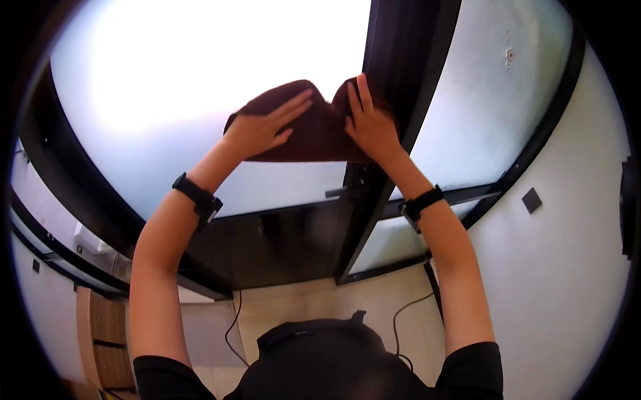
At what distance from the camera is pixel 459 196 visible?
663 millimetres

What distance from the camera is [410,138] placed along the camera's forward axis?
0.340 metres

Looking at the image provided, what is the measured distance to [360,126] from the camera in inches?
12.85

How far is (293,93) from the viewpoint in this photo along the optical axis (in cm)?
28.0

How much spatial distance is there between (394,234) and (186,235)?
983 millimetres

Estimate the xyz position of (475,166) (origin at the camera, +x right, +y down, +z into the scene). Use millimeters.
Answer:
(598, -166, 636)

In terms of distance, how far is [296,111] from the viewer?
307 mm

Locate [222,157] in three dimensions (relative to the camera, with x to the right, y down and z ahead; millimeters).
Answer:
(-152, -76, 273)

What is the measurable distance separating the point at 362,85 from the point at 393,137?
0.102 meters

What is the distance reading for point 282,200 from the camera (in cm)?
53.6

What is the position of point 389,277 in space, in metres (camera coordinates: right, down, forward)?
(0.477, 0.508, 1.385)

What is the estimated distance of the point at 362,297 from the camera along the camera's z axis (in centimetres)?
124.5

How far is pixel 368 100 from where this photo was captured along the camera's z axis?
11.45 inches

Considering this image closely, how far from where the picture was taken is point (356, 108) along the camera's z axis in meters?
0.310

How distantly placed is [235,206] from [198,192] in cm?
28.2
